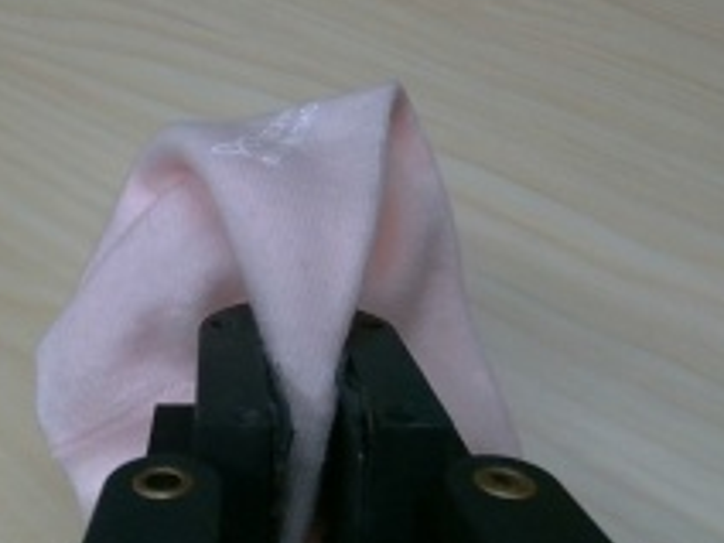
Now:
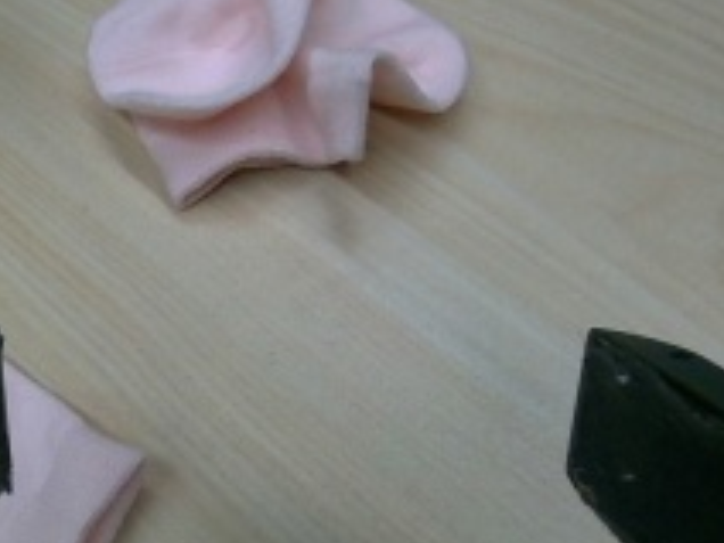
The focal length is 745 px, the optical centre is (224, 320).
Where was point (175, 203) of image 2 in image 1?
out of view
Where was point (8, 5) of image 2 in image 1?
out of view
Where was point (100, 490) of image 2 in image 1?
out of view
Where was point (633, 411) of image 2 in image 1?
on the gripper
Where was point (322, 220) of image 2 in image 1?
out of view
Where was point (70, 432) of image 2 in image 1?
out of view
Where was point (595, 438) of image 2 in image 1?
on the gripper
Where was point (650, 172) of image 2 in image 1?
out of view
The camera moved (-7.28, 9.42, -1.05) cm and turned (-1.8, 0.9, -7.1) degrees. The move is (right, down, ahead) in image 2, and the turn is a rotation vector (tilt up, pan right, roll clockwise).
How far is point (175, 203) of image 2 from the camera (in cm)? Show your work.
Match in image 1: out of view, so can't triangulate
Estimated depth ≈ 18.4 cm
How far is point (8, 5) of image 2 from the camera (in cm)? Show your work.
Match in image 1: out of view, so can't triangulate
Estimated depth ≈ 22.7 cm
